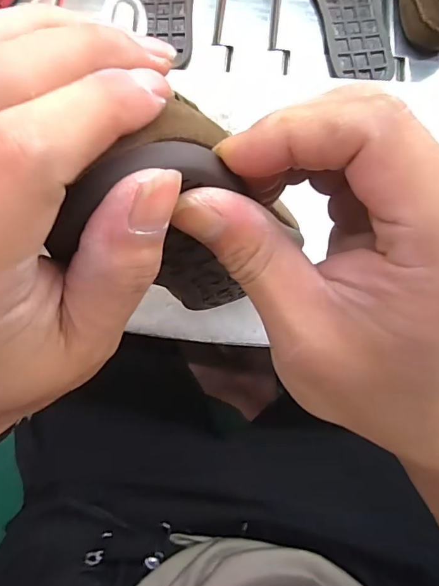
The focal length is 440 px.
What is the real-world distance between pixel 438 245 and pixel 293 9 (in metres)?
0.493

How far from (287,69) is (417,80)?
15.7 cm

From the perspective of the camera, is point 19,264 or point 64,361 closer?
point 19,264

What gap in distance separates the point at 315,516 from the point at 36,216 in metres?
0.419

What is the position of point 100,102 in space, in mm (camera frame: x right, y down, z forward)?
(-28, -45, 99)

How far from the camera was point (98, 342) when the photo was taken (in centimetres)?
13.3

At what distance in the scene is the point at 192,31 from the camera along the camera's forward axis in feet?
1.559

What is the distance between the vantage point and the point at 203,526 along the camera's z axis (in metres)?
0.440

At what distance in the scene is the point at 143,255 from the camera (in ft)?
0.390

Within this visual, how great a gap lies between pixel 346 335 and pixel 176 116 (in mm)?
83

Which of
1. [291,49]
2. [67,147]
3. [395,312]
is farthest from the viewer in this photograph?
[291,49]

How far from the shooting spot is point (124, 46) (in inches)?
4.31

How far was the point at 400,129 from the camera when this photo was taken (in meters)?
0.109

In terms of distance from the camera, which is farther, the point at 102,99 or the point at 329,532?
the point at 329,532

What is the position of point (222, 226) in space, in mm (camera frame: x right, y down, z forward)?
(1, -21, 133)

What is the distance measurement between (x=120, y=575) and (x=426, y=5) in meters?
0.599

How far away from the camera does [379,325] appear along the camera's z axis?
0.427ft

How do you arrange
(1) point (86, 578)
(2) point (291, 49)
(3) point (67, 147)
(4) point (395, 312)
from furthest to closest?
(2) point (291, 49)
(1) point (86, 578)
(4) point (395, 312)
(3) point (67, 147)

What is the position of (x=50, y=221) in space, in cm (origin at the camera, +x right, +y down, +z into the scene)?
(-4.1, -1.8, 10.5)

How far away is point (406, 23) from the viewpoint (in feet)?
1.533

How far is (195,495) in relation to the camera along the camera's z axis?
462 millimetres

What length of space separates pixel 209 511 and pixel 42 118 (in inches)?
17.05

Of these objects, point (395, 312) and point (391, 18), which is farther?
point (391, 18)
